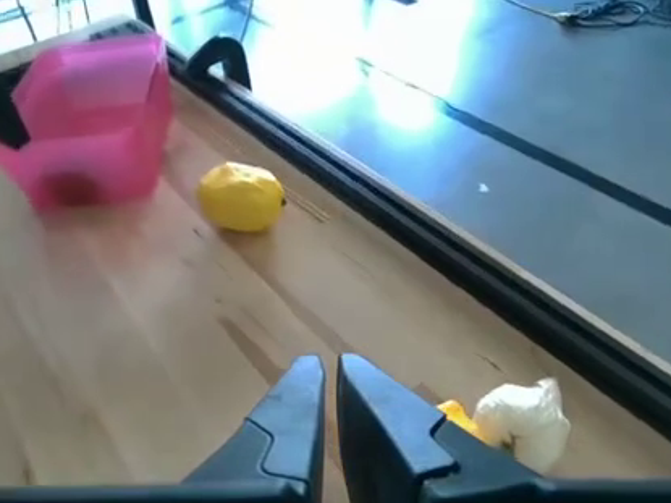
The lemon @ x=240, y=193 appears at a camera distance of 14.6 inches.
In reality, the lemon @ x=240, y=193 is 2.5 inches wide.
